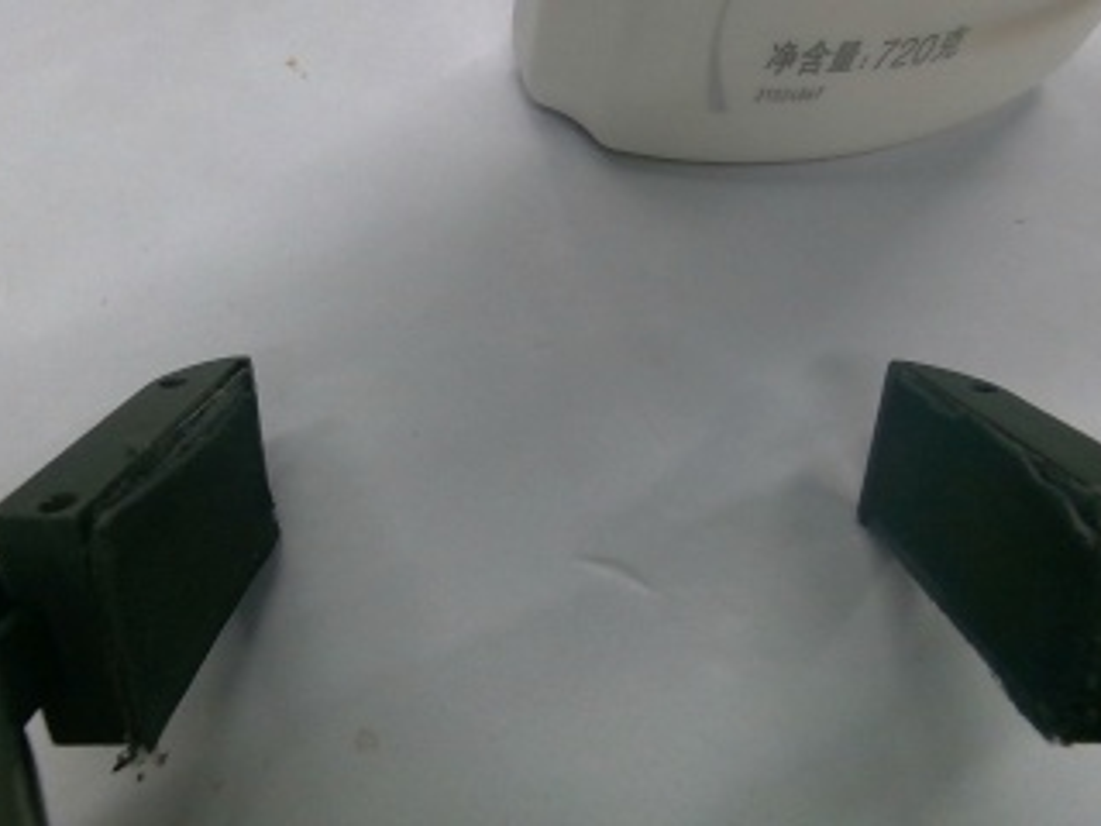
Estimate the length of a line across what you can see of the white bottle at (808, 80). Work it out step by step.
Physical span ≈ 8.9 cm
Edges: (524, 80), (1037, 80)
Apparent span = 1037 − 524 = 513 px
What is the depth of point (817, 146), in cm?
12.4
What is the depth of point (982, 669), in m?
0.10
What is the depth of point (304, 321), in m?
0.12
